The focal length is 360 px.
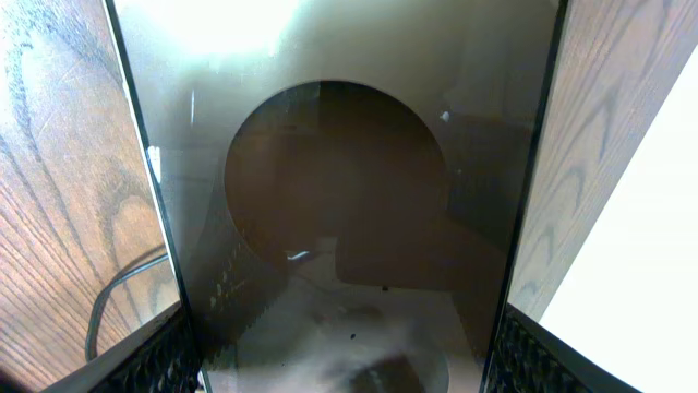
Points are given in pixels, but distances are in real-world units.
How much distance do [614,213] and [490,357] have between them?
55.9 cm

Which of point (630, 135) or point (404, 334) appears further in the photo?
point (630, 135)

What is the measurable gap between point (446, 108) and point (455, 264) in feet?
0.122

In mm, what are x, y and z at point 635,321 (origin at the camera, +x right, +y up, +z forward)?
(425, -187, 526)

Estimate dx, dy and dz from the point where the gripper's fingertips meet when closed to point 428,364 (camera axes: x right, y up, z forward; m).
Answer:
(0.022, -0.012, 0.000)

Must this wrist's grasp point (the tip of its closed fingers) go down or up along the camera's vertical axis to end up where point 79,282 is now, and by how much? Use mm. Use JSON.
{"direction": "down", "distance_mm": 36}

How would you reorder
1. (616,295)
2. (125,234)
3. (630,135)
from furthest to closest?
(616,295), (630,135), (125,234)

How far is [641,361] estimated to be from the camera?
0.532 meters

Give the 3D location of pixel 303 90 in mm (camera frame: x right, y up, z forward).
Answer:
(-10, 21, 70)

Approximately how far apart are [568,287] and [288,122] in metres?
0.711

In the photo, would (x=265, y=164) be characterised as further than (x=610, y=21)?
No

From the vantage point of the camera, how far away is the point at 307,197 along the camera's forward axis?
79mm

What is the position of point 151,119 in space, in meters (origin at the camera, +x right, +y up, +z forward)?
(-0.042, 0.016, 0.074)

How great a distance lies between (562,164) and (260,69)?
0.440 m

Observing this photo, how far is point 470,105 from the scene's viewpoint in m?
0.070

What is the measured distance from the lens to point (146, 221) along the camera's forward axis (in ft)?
0.903

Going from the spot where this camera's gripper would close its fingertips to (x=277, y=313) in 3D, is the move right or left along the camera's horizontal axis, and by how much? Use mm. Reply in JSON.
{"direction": "left", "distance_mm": 18}

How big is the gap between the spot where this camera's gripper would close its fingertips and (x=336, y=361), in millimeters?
12

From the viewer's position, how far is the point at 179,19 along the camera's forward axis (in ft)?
0.214

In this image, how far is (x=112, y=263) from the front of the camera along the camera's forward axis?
28.7cm

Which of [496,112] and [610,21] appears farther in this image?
[610,21]

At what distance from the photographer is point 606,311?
569 mm

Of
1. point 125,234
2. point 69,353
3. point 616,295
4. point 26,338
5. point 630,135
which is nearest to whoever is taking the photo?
point 125,234

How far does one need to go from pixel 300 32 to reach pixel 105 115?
21.3 centimetres

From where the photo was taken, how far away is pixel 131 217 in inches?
10.58

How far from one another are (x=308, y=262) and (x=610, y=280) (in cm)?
63.2

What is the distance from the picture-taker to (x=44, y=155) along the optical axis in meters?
0.222
